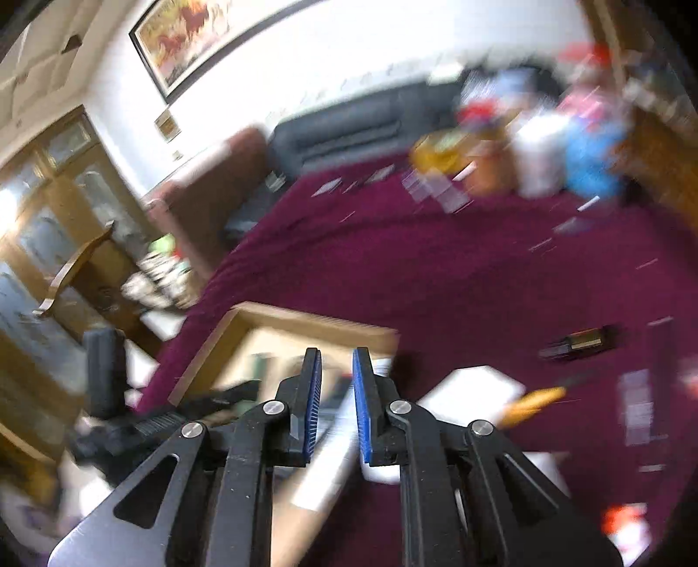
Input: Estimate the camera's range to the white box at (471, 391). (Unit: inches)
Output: 6.4 inches
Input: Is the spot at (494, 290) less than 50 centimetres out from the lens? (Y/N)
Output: Y
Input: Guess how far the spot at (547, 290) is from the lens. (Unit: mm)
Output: 211 millimetres
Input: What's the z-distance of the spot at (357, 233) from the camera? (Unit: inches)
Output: 15.8 inches
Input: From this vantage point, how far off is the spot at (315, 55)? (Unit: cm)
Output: 112.9 centimetres
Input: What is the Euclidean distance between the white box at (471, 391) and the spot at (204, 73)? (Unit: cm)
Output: 220.7 centimetres
